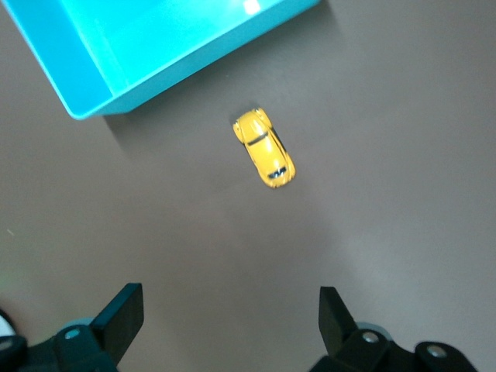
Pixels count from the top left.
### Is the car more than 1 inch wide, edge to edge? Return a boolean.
true

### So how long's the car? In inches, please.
4.2

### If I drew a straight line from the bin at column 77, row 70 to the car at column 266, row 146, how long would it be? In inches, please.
9.8

